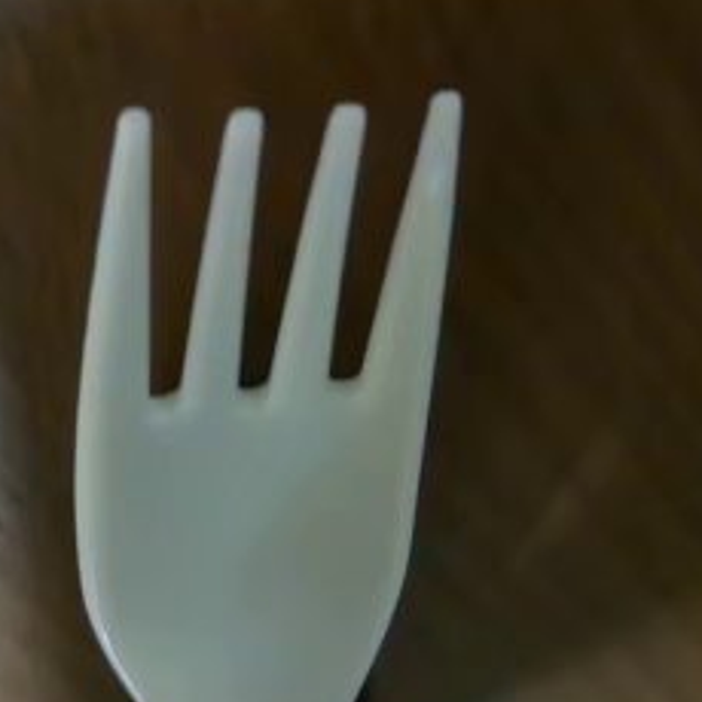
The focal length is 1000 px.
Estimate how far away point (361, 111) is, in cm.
6.3
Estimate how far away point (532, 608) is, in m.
0.09
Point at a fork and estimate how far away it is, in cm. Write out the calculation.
Pixel: (245, 486)
Edge pixels: (77, 498), (410, 536)
Size in the image = √((410 - 77)² + (536 - 498)²) = 335 px
True size ≈ 2.6 cm
Distance from the camera = focal length · true size / size in the image = 1000 · 2.6 / 335 = 7.8 cm
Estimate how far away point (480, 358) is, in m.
0.07
